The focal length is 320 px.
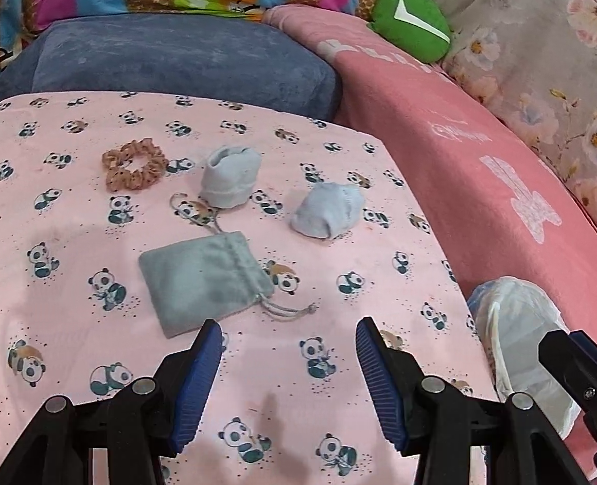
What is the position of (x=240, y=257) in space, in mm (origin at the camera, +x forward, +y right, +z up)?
(264, -49, -13)

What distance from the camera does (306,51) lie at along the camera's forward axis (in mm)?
761

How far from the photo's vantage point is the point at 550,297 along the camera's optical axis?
40.9 cm

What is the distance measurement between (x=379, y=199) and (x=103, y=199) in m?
0.329

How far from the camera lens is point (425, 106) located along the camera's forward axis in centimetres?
62.8

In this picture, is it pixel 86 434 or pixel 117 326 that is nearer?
pixel 86 434

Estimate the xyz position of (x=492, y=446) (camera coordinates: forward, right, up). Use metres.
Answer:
(0.063, 0.055, -0.057)

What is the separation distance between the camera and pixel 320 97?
75.4 cm

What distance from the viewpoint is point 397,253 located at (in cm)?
35.6

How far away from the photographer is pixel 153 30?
59.0cm

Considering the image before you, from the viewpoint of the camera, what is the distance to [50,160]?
0.874ft

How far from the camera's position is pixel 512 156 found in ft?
2.339

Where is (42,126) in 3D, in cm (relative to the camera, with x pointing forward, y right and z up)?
(29.1, -33.0, 15.1)

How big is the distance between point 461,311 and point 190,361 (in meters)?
0.338

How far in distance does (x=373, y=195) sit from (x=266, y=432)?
1.036 feet

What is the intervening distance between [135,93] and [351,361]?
44.8 cm

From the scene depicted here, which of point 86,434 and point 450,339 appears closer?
point 86,434

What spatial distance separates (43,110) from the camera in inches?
12.13

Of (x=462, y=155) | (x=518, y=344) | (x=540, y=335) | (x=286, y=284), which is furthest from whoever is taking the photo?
(x=462, y=155)

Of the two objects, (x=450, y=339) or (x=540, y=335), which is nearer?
(x=450, y=339)

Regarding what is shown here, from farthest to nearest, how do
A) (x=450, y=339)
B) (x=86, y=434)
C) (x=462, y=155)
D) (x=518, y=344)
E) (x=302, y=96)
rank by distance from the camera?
(x=302, y=96) > (x=462, y=155) > (x=518, y=344) > (x=450, y=339) > (x=86, y=434)

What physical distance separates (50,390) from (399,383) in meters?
0.223

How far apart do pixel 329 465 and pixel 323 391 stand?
6.1 centimetres
